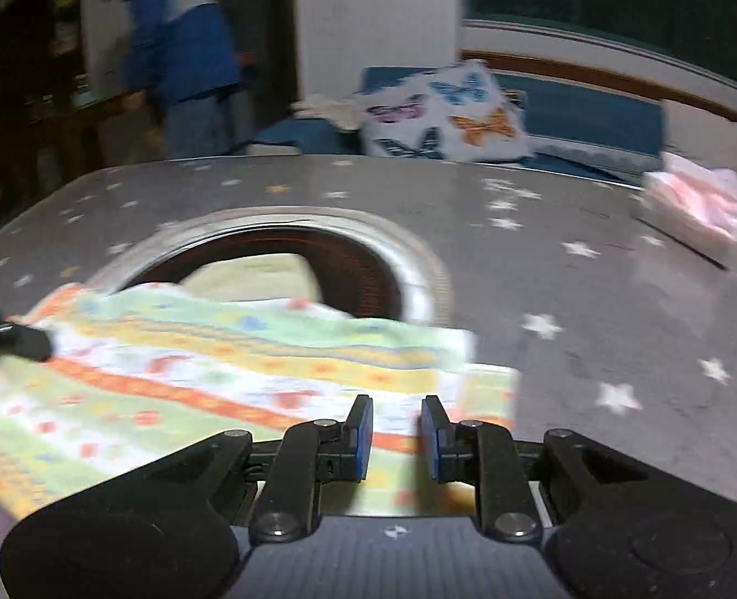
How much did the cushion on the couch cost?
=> The photo can't tell us that.
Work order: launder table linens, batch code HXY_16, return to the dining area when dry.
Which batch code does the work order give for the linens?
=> HXY_16
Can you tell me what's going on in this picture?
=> A black gripper is in front of a colourful striped cloth on a grey table with white stars, with a blue couch, a butterfly cushion and a person in the background.
Which is the more distant of the pink tissue pack at (701, 201) and the spot at (305, 142)?
=> The spot at (305, 142).
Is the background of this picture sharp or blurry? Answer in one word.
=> Blurry
